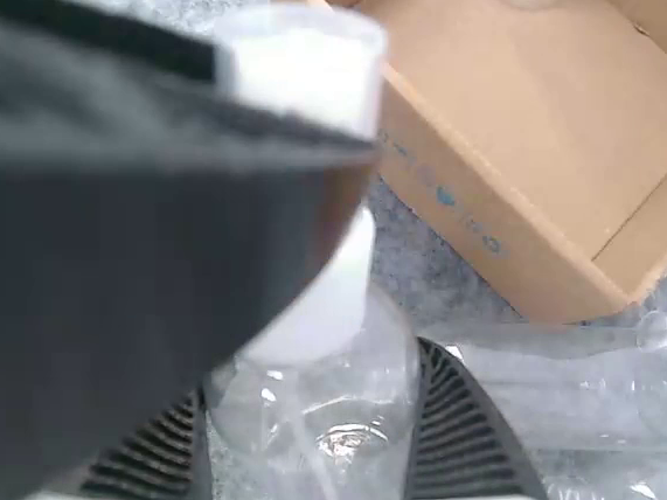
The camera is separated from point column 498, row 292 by 21 cm.
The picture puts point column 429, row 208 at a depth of 20 cm.
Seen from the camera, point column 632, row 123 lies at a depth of 24 cm.
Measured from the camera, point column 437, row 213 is 20 cm away.
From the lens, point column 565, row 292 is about 18 cm away.
